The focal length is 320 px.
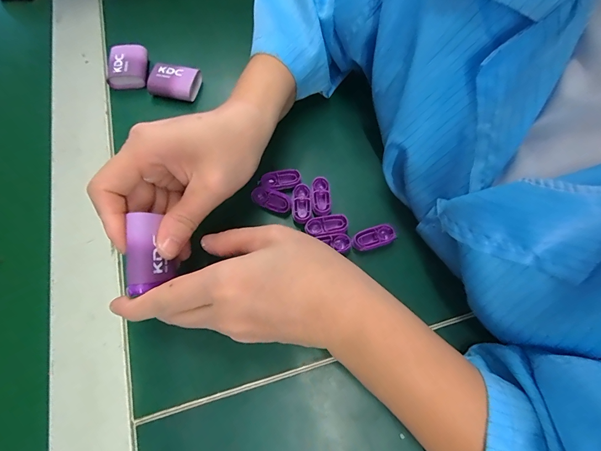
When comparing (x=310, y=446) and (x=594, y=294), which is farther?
(x=310, y=446)

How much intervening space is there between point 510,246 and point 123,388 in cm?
25.3

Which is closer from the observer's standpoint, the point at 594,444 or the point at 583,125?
the point at 594,444

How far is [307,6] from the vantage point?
0.841ft

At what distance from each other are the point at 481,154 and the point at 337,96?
0.564 ft

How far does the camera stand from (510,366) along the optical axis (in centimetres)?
18.7

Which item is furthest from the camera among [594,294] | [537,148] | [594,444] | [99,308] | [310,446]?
[99,308]

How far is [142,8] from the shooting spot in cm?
36.9

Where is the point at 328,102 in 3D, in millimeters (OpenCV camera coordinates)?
(28, -122, 321)

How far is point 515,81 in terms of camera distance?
17.5 centimetres

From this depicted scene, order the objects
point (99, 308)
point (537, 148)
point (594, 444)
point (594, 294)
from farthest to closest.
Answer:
point (99, 308) → point (537, 148) → point (594, 294) → point (594, 444)

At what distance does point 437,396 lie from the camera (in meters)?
0.160

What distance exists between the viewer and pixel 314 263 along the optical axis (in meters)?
0.178

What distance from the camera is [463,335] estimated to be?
232 mm

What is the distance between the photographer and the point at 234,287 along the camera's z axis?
0.558 feet

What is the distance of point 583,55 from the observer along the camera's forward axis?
6.33 inches

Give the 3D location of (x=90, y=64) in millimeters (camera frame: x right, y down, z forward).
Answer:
(-215, -165, 331)

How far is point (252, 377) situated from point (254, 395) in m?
0.011

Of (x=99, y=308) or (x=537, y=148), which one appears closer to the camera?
(x=537, y=148)

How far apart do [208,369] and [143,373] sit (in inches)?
1.69

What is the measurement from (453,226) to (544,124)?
0.072 m

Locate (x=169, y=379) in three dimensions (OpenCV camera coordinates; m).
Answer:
(-0.087, 0.103, 0.216)

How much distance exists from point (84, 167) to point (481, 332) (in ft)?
1.138
